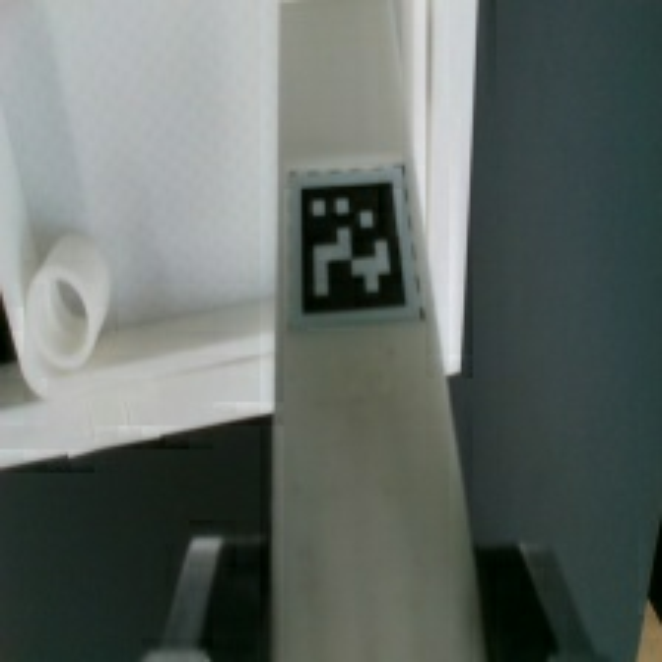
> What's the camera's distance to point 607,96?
About 26.4 centimeters
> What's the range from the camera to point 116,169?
About 24.4 centimeters
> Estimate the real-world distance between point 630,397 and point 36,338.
About 36.5 centimeters
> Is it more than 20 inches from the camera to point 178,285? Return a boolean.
False
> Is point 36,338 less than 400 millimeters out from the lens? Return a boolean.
True
